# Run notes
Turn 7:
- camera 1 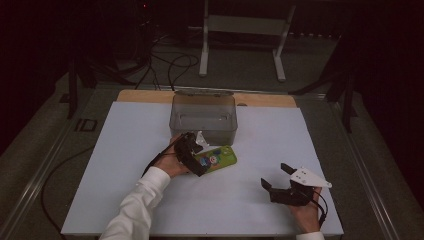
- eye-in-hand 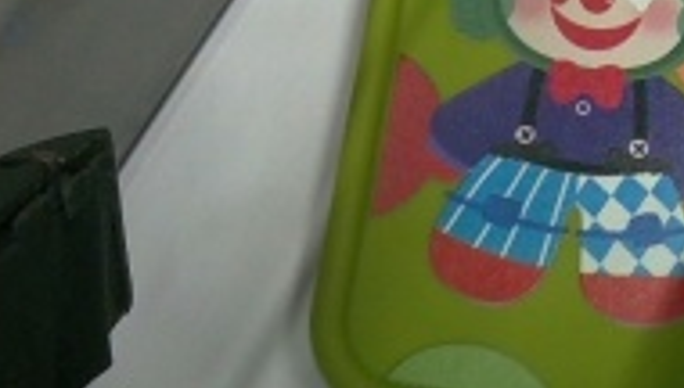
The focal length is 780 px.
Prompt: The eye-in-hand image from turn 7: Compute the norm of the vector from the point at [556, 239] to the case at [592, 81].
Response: 2.7 cm

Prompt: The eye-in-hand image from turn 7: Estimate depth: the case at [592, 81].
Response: 12.4 cm

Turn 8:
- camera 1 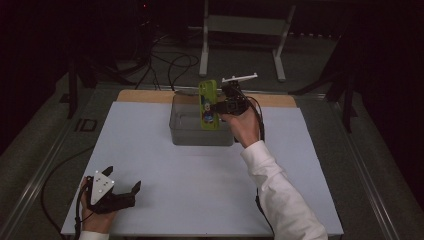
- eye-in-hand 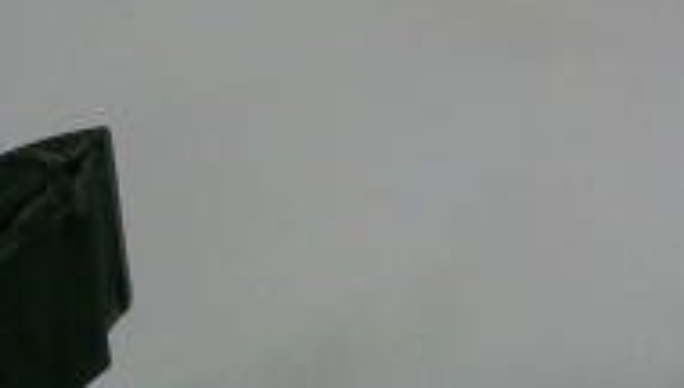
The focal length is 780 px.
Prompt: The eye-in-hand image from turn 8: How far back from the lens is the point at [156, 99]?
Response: 25.4 cm

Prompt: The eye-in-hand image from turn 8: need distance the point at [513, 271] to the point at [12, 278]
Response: 12.9 cm

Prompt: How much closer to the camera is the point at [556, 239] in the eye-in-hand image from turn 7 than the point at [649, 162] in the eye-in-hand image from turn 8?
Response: 7.8 cm

